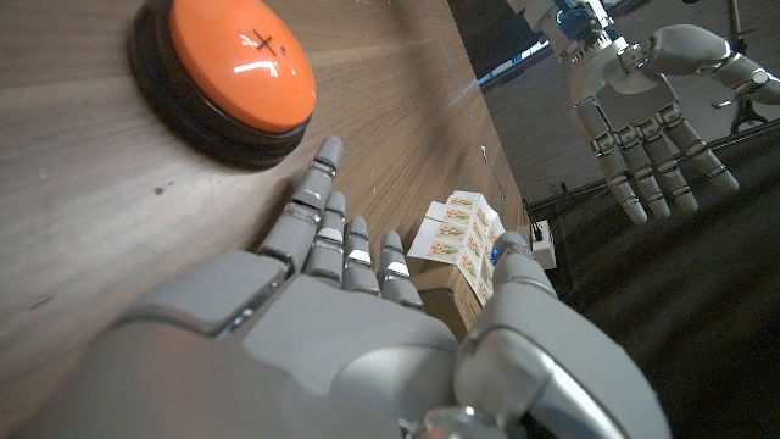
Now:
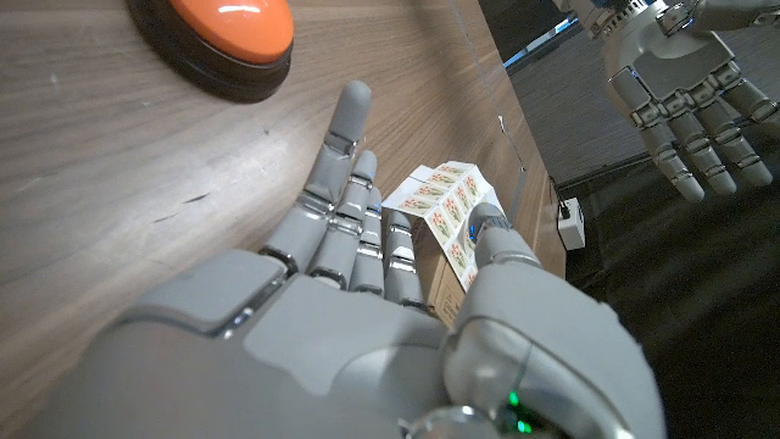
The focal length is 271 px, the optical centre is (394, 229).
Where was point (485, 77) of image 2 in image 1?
[469, 107]
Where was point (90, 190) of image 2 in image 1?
[91, 313]
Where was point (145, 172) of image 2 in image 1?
[156, 275]
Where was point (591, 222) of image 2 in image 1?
[560, 243]
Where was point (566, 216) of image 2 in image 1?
[539, 238]
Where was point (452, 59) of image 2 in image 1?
[442, 92]
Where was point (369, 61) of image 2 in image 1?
[374, 104]
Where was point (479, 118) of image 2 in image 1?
[467, 151]
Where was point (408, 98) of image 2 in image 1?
[409, 139]
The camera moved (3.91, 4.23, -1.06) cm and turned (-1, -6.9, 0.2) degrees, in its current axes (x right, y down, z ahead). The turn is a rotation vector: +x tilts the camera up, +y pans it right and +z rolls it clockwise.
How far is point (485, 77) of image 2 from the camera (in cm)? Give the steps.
Same point in image 1: (469, 107)
Lens distortion: small, but non-square pixels can throw off triangulation
Depth by eye ~ 57.3 cm
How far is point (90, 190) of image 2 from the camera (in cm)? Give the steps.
Same point in image 1: (91, 313)
Lens distortion: small
Without the rotation = (91, 313) rotated by (1, 6.9, -0.2) degrees = (157, 300)
Shift in y = 300 - 190 = 110 px
Pixels from centre = 300 - 229 = 71 px
Depth = (focal length * move down - pixels from centre * move ahead) / shift = (271 * 4.23 - 71 * (-1.06)) / 110 = (1146.33 - (-75.26)) / 110 = 1221.59 / 110 = 11.1 cm
